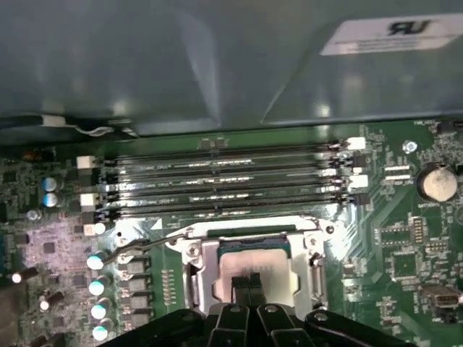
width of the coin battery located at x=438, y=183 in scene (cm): 2
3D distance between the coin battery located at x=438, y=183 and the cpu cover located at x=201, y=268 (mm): 148
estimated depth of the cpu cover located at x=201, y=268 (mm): 166
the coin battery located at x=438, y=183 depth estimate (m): 0.17
